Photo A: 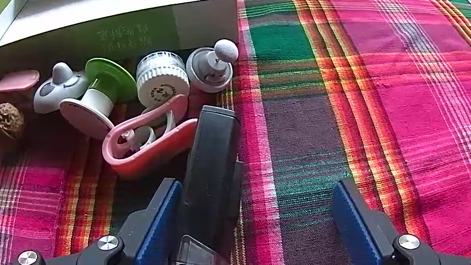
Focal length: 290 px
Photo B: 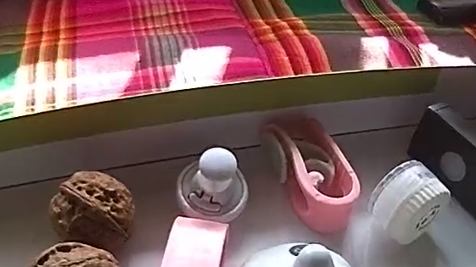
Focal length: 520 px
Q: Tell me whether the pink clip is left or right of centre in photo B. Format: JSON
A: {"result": "right"}
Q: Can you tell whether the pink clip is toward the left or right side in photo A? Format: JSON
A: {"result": "left"}
